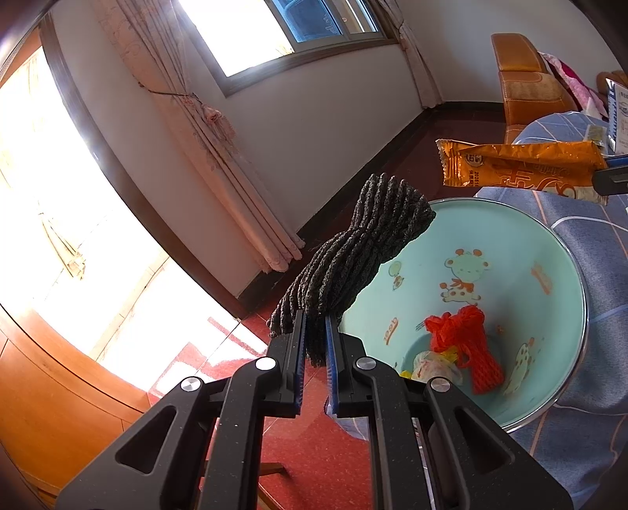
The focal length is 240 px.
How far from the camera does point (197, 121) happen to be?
66.5 centimetres

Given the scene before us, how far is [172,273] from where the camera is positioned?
1.951 m

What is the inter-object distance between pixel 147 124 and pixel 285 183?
27.83 inches

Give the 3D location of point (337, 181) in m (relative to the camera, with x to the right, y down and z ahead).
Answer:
(0.136, -0.455, 1.381)

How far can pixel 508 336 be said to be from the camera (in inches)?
9.11

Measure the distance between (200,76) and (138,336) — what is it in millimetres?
1918

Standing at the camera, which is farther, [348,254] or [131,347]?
[131,347]

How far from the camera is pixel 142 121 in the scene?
0.597m

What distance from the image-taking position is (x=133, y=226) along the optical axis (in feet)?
6.027

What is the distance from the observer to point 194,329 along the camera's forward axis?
1271mm

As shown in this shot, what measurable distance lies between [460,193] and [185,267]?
141.7 centimetres

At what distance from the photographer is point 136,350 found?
1.431 m

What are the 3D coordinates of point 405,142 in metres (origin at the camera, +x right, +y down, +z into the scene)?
(0.771, -0.977, 1.776)

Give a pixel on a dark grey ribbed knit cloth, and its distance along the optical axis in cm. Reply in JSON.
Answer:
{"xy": [361, 251], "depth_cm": 12.5}

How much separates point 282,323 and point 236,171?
81.4cm

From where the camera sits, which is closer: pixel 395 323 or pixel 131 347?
pixel 395 323

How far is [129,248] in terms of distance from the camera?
1.879 metres

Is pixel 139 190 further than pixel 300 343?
Yes
